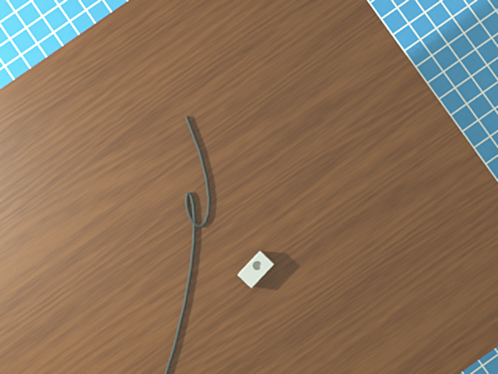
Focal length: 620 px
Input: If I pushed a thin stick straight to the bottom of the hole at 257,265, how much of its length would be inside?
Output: 0.3 inches.
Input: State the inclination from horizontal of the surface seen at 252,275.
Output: 0 degrees.
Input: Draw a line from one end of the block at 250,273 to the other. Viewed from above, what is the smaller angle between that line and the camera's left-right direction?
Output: 46 degrees.
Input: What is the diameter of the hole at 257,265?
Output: 0.7 inches.
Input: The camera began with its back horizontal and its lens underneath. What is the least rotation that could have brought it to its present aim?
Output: 2 degrees.
